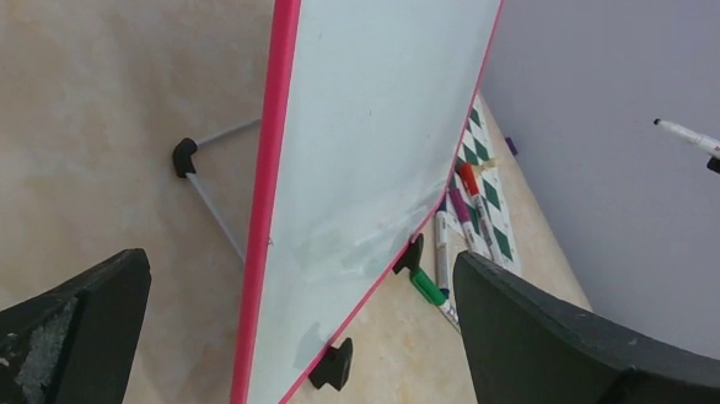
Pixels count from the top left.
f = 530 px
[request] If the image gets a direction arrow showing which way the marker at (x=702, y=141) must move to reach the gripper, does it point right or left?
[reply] left
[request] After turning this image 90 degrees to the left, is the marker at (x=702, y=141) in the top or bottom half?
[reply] top
